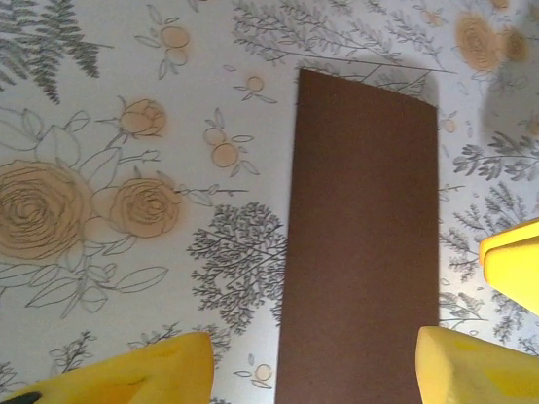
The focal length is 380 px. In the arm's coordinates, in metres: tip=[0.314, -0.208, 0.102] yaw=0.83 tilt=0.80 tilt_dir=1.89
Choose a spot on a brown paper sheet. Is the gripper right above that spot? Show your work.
Brown paper sheet: at (361, 276)
Going straight down, the gripper lands at: (228, 326)
Offset right in the image ~ 0.070 m
Offset up in the image ~ 0.022 m
Image right, in the arm's axes = (cos(yaw), sin(yaw)) = (cos(0.83), sin(0.83)) = (0.675, 0.738)
Image up, in the arm's axes = (-sin(yaw), cos(yaw)) = (-0.738, 0.675)
Move = offset right * image right + offset up * image up = 0.070 * (0.675, 0.738) + 0.022 * (-0.738, 0.675) = (0.031, 0.067) m
Target = tip + move = (0.314, -0.208) + (0.031, 0.067) = (0.345, -0.141) m
Distance to move = sqrt(0.031**2 + 0.067**2) = 0.074 m
Lined up (within 0.02 m)? 0.074 >= 0.02, so no
